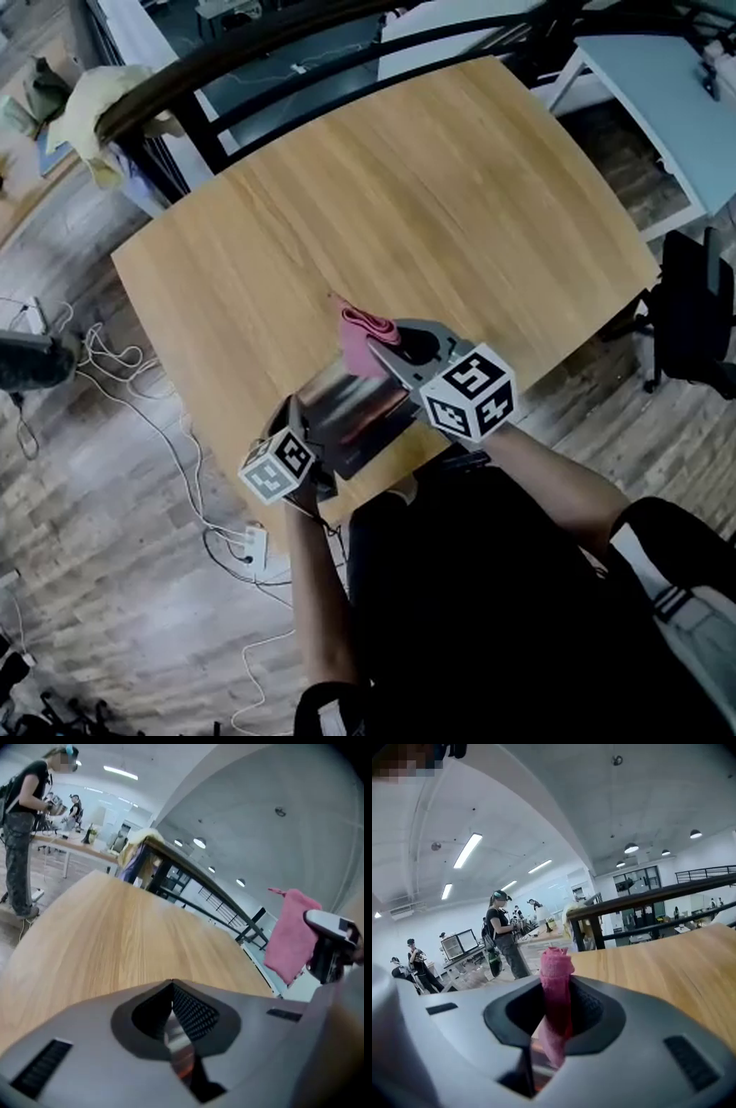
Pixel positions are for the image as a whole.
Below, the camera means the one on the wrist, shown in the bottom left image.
Determine the additional camera distance of the surface at x=183, y=892 over the surface at x=112, y=860.

675.0 centimeters

Along the viewing direction, how far away is the surface at x=113, y=912?

26.8 centimeters

Work out how far the surface at x=145, y=951 is from the camera's viewpoint.

24.5 centimeters

how far apart the surface at x=166, y=855 and the surface at x=112, y=860

49.3 centimeters

